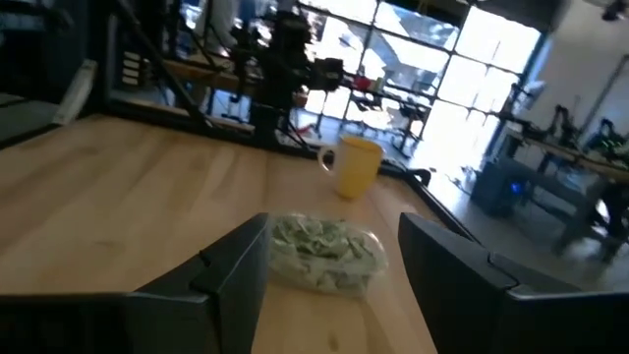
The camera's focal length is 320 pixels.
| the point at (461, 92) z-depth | 4.62 m. |
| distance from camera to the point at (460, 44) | 4.46 m. |
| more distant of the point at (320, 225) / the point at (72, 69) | The point at (72, 69). |
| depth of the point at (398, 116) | 4.73 m. |
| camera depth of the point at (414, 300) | 0.38 m. |
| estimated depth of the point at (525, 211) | 3.38 m. |
